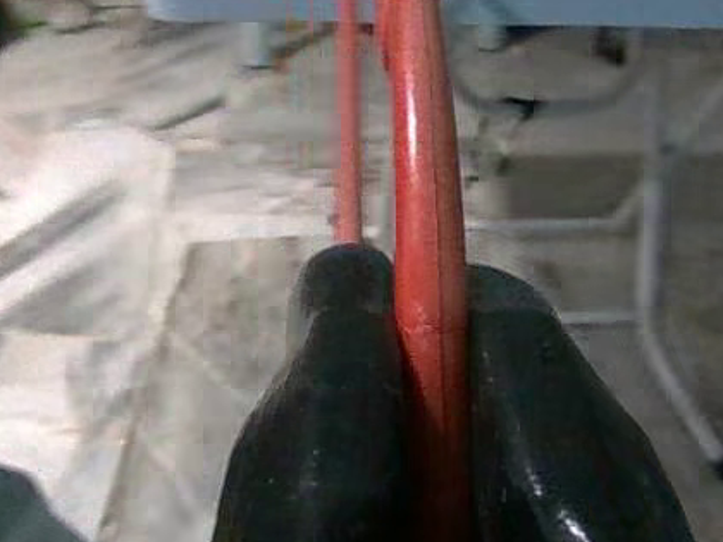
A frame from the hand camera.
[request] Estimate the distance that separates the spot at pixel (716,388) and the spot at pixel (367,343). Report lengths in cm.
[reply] approx. 112.9 cm
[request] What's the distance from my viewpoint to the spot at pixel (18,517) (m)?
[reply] approx. 0.632 m
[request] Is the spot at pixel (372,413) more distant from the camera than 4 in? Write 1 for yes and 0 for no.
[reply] 0
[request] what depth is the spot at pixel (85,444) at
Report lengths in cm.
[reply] approx. 99.7 cm
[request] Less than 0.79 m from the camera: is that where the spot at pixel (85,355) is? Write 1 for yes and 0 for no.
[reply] 0
